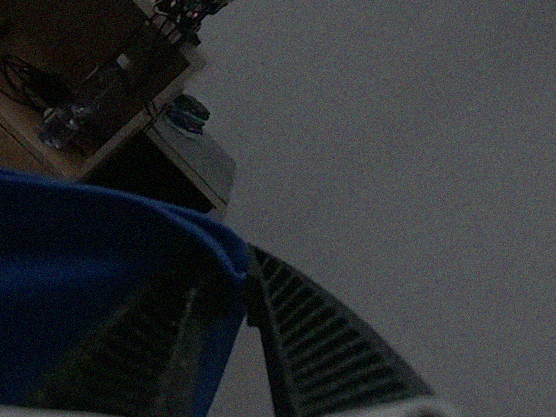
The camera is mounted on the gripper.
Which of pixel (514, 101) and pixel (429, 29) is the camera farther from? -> Pixel (429, 29)
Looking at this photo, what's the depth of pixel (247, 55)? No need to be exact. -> 1.44 meters
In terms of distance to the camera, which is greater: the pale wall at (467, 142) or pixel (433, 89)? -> Pixel (433, 89)
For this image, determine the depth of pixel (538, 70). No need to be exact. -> 1.02 meters
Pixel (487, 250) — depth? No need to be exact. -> 0.79 meters
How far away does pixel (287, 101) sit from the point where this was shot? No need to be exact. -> 1.46 meters
